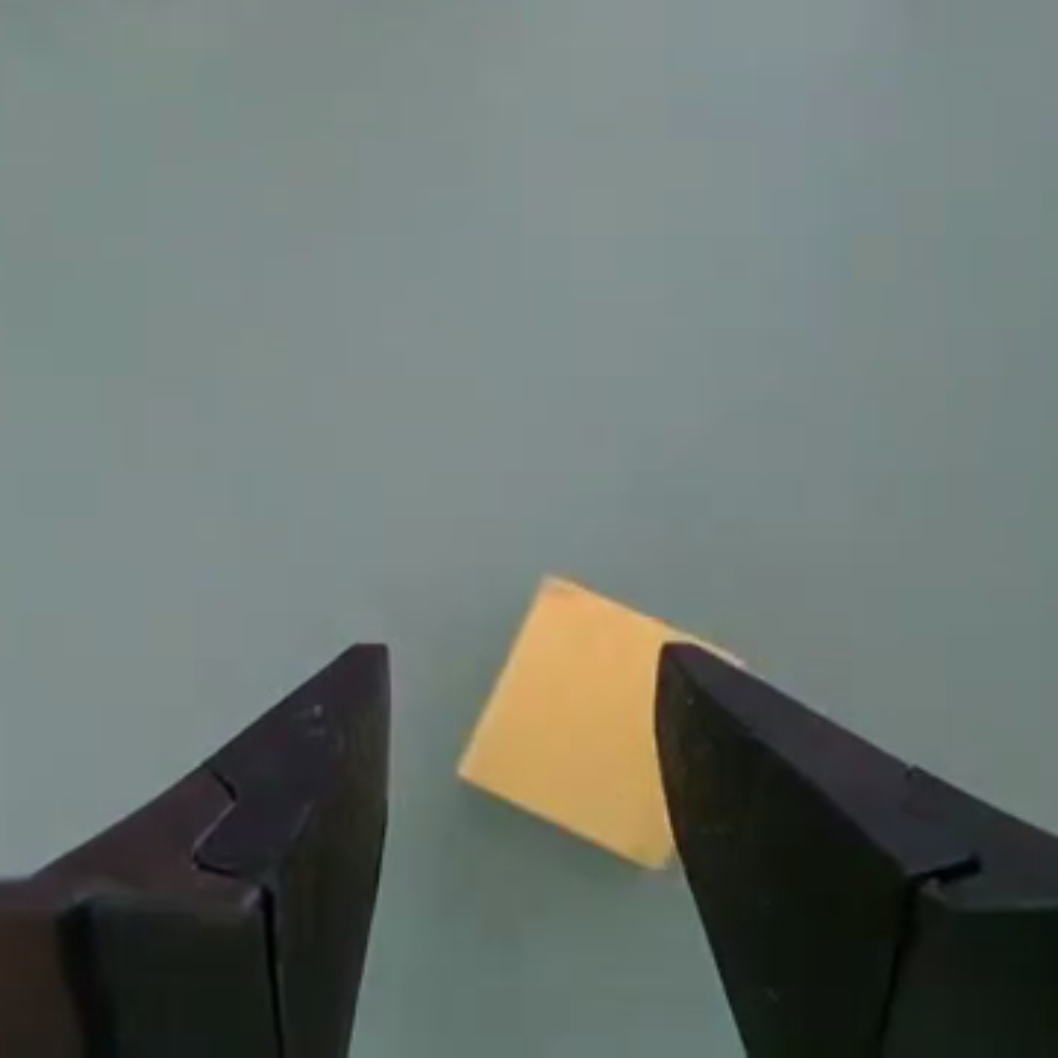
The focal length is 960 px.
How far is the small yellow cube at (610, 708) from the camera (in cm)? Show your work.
Actual size: about 2.9 cm
Opposite edges: (558, 825), (652, 619)
Size in the image = sqrt((652 - 558)^2 + (825 - 619)^2) = 226 px
Distance = focal length * actual size / size in the image = 960 * 2.9 / 226 = 12.3 cm
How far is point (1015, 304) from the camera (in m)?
0.152
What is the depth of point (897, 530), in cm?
14.3
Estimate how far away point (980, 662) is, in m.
0.137
